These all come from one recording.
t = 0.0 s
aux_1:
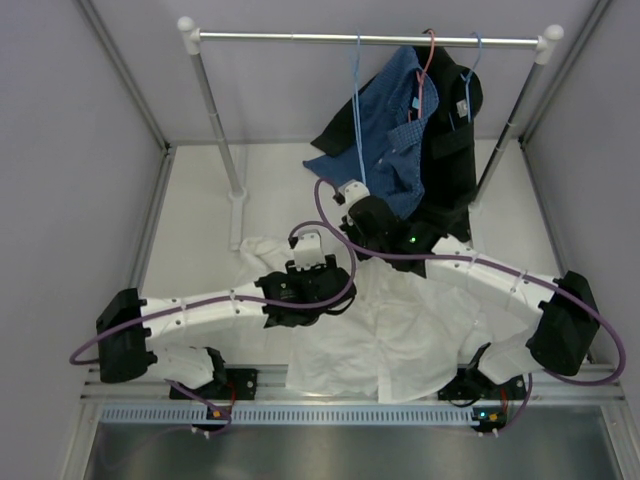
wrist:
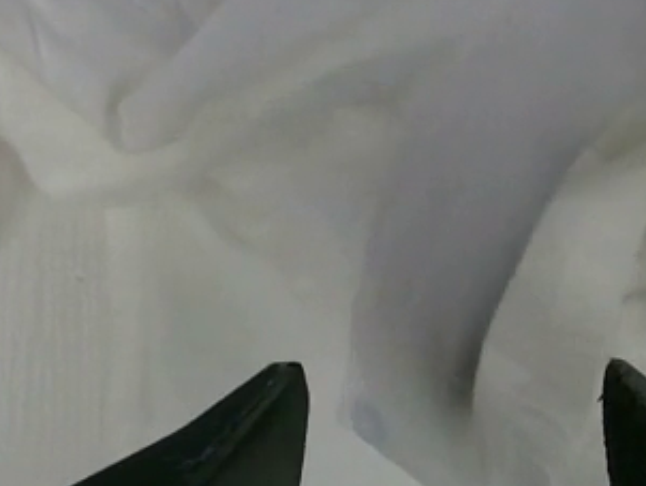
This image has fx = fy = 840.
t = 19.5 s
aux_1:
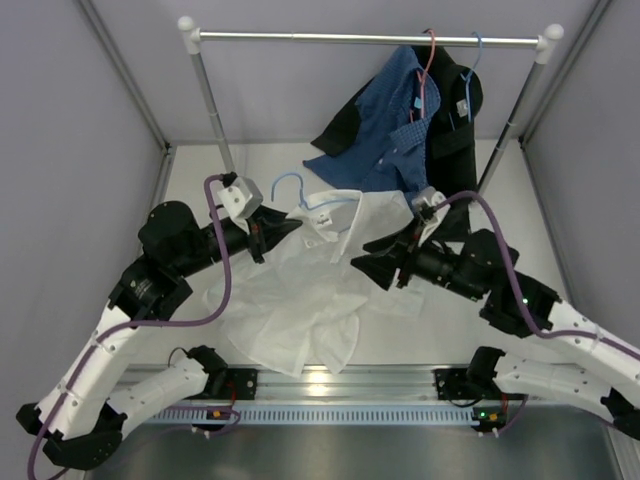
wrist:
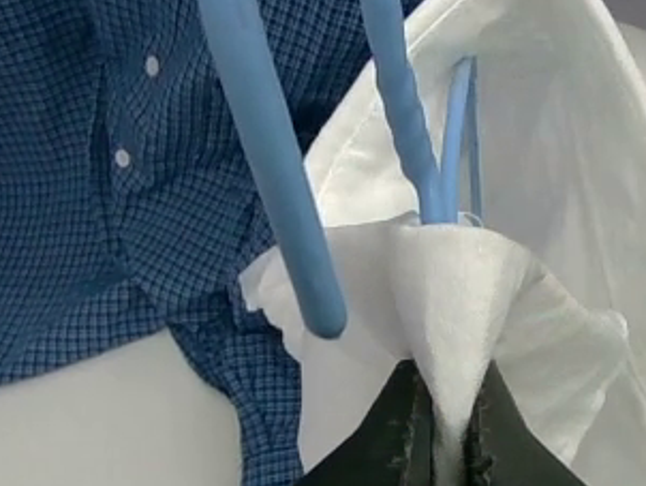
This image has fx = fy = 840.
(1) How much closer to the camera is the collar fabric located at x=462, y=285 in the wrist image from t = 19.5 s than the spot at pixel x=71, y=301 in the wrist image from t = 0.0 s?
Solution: 145 millimetres
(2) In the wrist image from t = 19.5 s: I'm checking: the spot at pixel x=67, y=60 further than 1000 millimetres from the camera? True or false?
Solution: false
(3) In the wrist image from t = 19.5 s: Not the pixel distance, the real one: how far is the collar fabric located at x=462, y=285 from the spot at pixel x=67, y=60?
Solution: approx. 602 millimetres
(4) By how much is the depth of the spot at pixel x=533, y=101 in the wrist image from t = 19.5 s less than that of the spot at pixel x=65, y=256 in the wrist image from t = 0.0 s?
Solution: 55 millimetres
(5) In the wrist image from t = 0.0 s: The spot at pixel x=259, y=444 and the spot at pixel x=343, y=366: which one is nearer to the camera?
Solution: the spot at pixel x=259, y=444
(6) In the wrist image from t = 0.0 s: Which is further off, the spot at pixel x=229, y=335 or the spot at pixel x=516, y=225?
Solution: the spot at pixel x=229, y=335
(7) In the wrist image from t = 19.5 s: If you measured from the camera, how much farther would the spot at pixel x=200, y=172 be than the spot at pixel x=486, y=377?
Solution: approx. 489 millimetres
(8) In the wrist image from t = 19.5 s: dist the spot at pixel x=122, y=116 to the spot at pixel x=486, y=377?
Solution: approx. 524 millimetres
